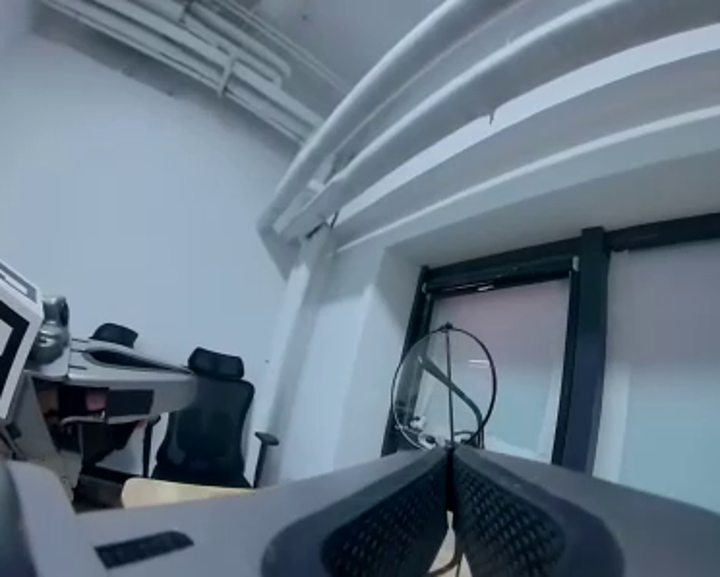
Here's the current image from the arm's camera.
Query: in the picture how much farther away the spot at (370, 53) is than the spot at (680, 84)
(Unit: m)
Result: 1.47
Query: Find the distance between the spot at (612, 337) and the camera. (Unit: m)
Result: 0.66
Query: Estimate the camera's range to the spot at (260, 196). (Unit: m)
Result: 2.19
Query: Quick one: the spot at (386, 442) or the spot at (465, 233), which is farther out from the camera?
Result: spot at (386, 442)
